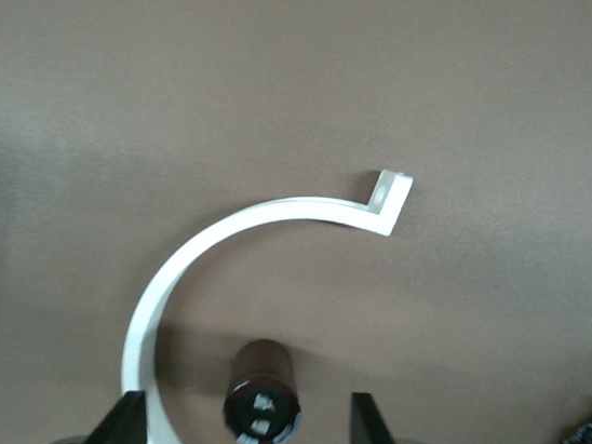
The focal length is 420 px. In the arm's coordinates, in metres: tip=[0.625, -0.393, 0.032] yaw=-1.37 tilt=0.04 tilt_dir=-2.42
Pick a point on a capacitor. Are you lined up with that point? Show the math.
Capacitor: pixel (263, 398)
Spot straight below the gripper: (248, 422)
Gap right in the image ≈ 0.006 m
Gap up in the image ≈ 0.015 m
Image right, in the arm's axes = (cos(yaw), sin(yaw)) = (cos(-1.37), sin(-1.37)) = (0.199, -0.980)
Image up, in the arm's axes = (-sin(yaw), cos(yaw)) = (0.980, 0.199)
Move = gap right × image right + gap up × image up = 0.006 × (0.199, -0.980) + 0.015 × (0.980, 0.199) = (0.016, -0.003) m
Goal = tip + move = (0.625, -0.393) + (0.016, -0.003) = (0.641, -0.396) m
Length of the move = √(0.016² + (-0.003)²) = 0.016 m
Lined up (within 0.02 m)? 0.016 < 0.02, so yes
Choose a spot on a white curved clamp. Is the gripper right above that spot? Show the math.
White curved clamp: pixel (209, 243)
Spot straight below the gripper: (248, 422)
Gap right in the image ≈ -0.014 m
Gap up in the image ≈ 0.070 m
Image right, in the arm's axes = (cos(yaw), sin(yaw)) = (cos(-1.37), sin(-1.37)) = (0.199, -0.980)
Image up, in the arm's axes = (-sin(yaw), cos(yaw)) = (0.980, 0.199)
Move = gap right × image right + gap up × image up = -0.014 × (0.199, -0.980) + 0.070 × (0.980, 0.199) = (0.066, 0.028) m
Goal = tip + move = (0.625, -0.393) + (0.066, 0.028) = (0.691, -0.365) m
Length of the move = √(0.066² + 0.028²) = 0.072 m
Lined up (within 0.02 m)? 0.072 ≥ 0.02, so no
